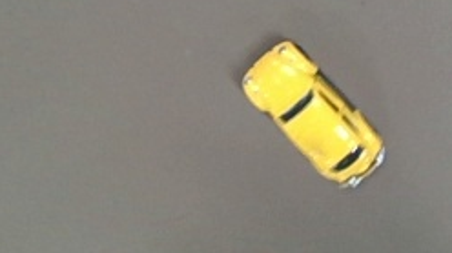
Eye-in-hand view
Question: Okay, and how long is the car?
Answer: 11.0 cm

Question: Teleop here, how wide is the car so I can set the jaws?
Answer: 4.5 cm

